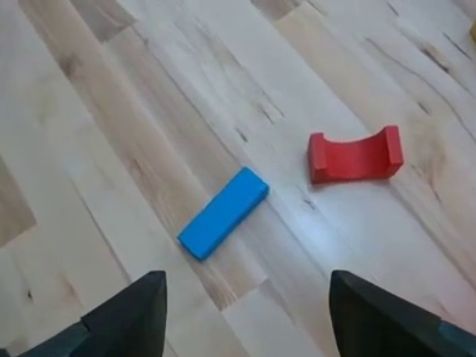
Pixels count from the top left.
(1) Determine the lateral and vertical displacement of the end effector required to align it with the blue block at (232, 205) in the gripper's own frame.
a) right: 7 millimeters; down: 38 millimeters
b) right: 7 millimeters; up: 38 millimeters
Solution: a
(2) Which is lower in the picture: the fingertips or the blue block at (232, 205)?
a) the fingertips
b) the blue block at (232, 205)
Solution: a
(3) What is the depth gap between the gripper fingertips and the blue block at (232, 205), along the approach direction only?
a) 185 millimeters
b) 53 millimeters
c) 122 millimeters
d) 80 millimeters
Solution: a
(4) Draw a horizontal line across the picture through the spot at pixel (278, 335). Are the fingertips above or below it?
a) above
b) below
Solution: a
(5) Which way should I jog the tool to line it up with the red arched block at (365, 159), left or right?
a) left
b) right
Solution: b
